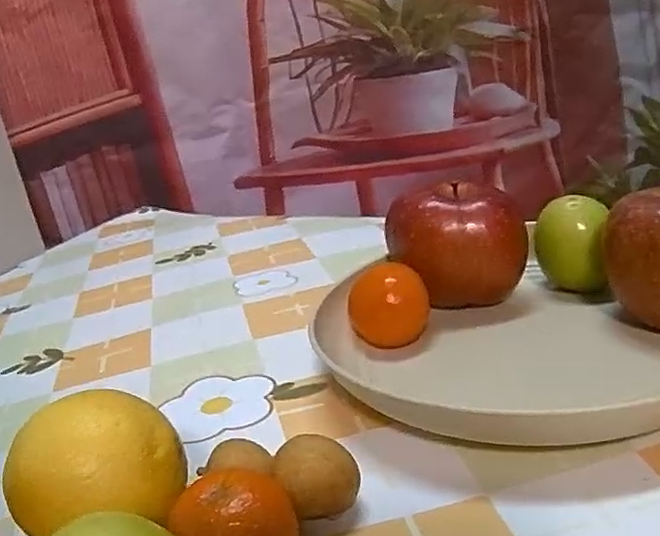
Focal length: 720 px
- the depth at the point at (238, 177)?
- approximately 95.8 cm
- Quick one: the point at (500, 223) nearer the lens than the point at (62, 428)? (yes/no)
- no
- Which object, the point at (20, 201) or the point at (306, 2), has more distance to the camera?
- the point at (20, 201)
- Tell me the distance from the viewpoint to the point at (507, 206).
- approximately 32.8 cm
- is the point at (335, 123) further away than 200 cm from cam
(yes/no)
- no
